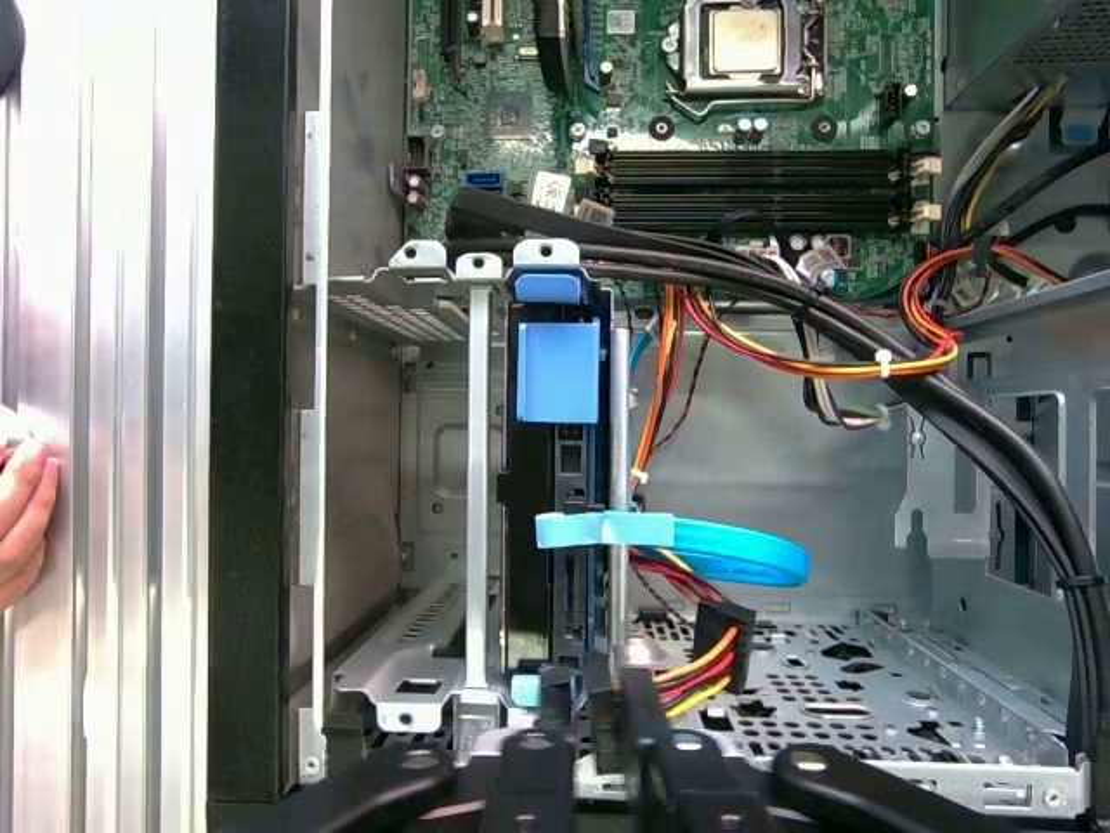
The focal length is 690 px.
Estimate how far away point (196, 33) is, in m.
0.347
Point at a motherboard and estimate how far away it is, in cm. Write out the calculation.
Location: (753, 122)
Edges: (410, 149), (932, 149)
Size in pixels = 932 - 410 = 522 px
True size ~ 23.9 cm
Depth = focal length * true size / size in pixels = 690 * 23.9 / 522 = 31.6 cm
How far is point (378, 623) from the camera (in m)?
0.286
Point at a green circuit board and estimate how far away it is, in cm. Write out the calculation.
Location: (876, 39)
Edges: (408, 118), (932, 118)
Size in pixels = 932 - 408 = 524 px
True size ~ 24.4 cm
Depth = focal length * true size / size in pixels = 690 * 24.4 / 524 = 32.1 cm
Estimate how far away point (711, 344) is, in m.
0.335
